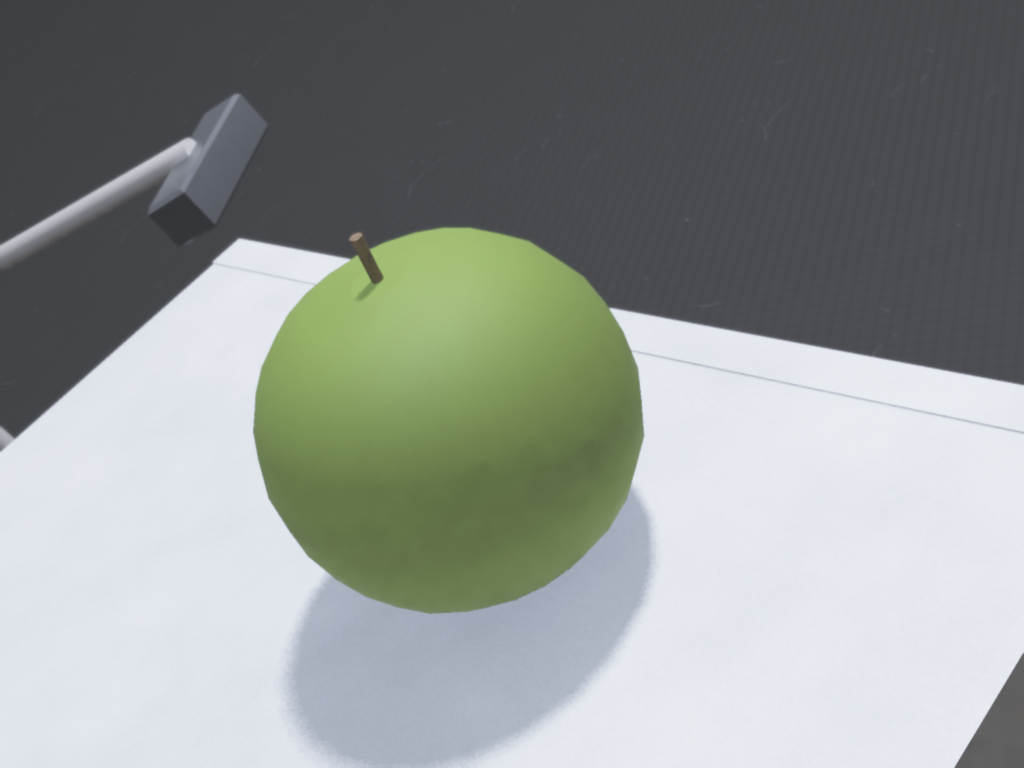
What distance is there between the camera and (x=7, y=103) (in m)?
1.785

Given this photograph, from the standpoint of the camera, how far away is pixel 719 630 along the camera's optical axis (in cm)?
28.9

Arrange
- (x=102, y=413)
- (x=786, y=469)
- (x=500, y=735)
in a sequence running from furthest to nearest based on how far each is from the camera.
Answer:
(x=102, y=413) > (x=786, y=469) > (x=500, y=735)

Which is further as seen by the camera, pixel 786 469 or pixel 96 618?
pixel 96 618

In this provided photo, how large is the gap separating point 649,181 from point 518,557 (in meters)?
0.865

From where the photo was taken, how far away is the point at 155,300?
1263 millimetres

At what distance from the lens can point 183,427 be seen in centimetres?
41.4

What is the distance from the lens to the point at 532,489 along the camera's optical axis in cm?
27.5

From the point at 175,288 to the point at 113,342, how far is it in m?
0.071

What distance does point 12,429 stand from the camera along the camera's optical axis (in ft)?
3.885

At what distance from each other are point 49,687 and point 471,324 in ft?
0.485

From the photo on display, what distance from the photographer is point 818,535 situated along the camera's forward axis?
29.8 centimetres

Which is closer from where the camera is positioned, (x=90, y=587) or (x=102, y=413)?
(x=90, y=587)

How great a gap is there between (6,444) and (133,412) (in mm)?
502

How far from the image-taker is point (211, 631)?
34.3cm

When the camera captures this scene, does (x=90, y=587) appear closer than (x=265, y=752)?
No

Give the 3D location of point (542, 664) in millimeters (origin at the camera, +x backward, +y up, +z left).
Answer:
(-298, -55, -6)

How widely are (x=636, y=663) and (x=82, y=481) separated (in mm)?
188

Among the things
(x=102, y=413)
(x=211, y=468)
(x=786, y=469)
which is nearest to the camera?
(x=786, y=469)

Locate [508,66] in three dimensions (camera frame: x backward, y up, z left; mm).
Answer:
(-1362, 286, 3)

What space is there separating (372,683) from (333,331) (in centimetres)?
7.7

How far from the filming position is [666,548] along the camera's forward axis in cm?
31.1

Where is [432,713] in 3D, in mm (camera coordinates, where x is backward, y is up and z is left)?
(-299, -65, 16)
